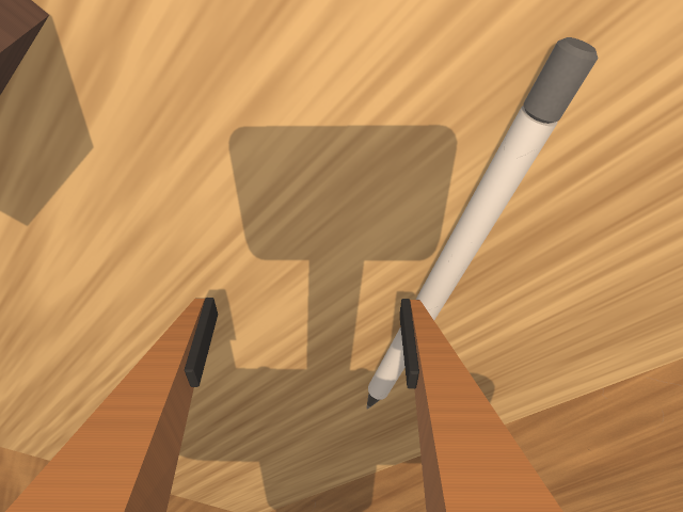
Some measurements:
In the real scene, the pen near (496, 188) and the spot at pixel (145, 280) are separated by 4.1 inches, point to point.
Straight-line distance, the spot at pixel (174, 497) to the spot at pixel (206, 152): 10.2 inches.
The spot at pixel (307, 174) is at a depth of 4.5 inches.
Along the camera's viewing axis, the pen near (496, 188) is 4.2 inches out.
